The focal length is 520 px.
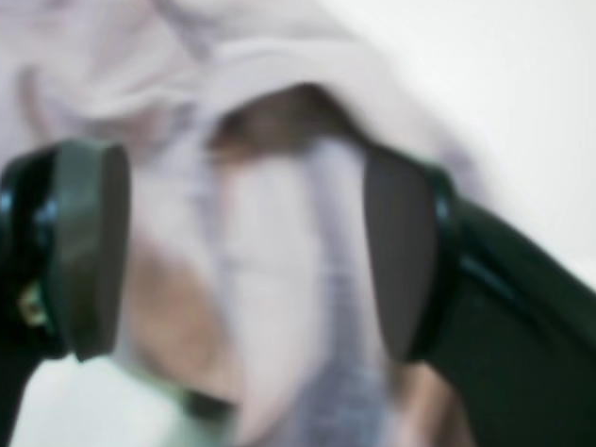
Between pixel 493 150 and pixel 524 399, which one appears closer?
pixel 524 399

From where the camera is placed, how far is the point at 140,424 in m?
0.172

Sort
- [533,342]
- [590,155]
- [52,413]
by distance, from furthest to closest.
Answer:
[590,155] → [52,413] → [533,342]

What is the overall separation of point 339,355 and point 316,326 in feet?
0.046

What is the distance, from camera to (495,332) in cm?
7.7

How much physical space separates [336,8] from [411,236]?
0.433 ft

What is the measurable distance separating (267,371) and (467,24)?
153 millimetres

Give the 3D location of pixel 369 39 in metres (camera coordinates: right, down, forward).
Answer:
(0.026, -0.069, 0.196)

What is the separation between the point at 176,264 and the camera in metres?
0.165

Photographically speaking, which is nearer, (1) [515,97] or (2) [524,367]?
(2) [524,367]

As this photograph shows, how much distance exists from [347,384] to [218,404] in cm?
4.6

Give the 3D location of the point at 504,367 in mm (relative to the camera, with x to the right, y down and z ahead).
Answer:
(28, 20, 76)

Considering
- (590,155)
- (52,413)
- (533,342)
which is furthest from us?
(590,155)

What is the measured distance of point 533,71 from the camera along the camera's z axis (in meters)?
0.219

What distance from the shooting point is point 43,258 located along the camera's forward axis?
0.079m

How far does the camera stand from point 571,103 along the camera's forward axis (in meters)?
0.224

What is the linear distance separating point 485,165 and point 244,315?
4.43 inches

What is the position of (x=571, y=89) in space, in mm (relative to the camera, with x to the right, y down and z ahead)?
(111, -55, 224)

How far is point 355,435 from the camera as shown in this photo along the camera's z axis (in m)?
0.185

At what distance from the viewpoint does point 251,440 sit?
0.178m

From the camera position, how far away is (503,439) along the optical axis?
77 mm

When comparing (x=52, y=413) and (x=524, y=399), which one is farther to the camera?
(x=52, y=413)
